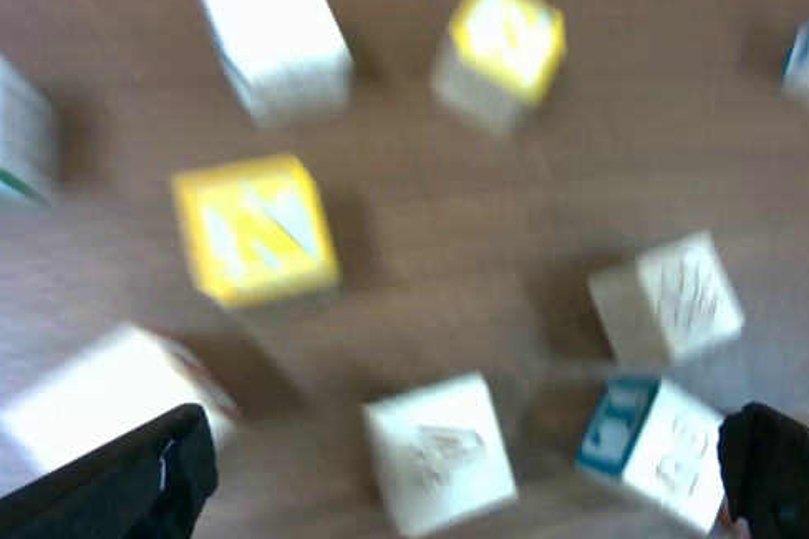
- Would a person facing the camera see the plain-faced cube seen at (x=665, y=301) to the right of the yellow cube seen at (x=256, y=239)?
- No.
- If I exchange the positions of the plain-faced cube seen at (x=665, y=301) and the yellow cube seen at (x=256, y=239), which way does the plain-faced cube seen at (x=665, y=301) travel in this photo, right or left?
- Left.
